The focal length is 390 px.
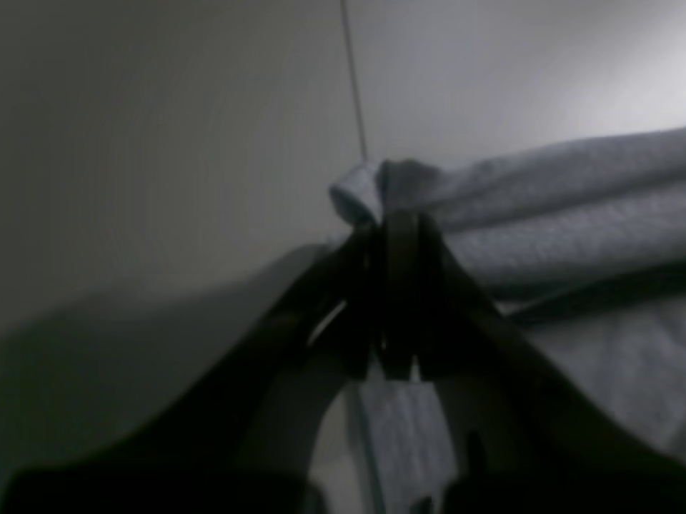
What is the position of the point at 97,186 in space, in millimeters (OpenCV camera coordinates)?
(-92, -27, 160)

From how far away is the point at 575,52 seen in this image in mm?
185

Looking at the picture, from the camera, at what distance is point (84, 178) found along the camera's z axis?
0.160 metres

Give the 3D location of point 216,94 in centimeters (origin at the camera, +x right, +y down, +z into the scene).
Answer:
(-5.0, -6.6, 16.7)

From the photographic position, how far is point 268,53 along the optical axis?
0.556 feet

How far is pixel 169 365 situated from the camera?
0.159m

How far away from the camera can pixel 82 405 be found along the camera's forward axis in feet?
0.507

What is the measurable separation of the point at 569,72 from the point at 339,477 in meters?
0.221

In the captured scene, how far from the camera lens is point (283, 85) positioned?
17.0 cm

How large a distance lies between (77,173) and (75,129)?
0.66 inches

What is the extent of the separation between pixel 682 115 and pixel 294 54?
0.690 feet

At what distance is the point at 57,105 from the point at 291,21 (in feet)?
0.314

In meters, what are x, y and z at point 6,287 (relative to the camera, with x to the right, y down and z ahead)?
(-0.120, 0.011, 0.155)

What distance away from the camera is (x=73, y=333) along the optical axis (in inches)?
6.14

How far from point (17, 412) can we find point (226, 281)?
8.4cm

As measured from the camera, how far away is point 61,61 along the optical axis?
161 mm

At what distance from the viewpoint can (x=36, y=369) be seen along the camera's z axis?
154 mm

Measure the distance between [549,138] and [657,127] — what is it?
0.070 meters
